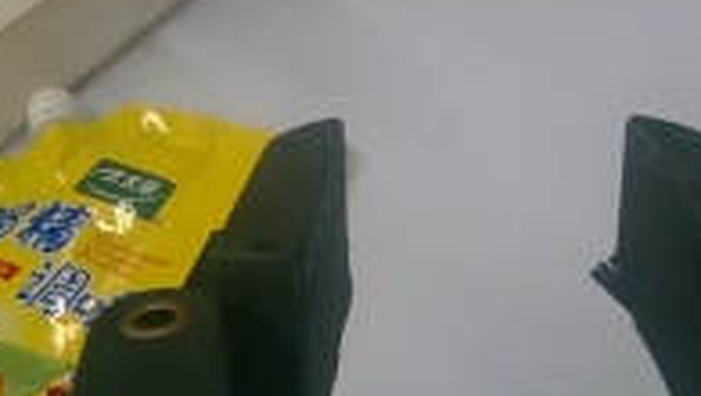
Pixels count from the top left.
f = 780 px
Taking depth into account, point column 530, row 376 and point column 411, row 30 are 0.171 m apart.
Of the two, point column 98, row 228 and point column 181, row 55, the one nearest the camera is point column 98, row 228.
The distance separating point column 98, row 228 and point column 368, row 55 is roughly 0.132 m.
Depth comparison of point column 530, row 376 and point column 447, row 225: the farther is point column 447, row 225.
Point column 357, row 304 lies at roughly 0.262 m from the camera.
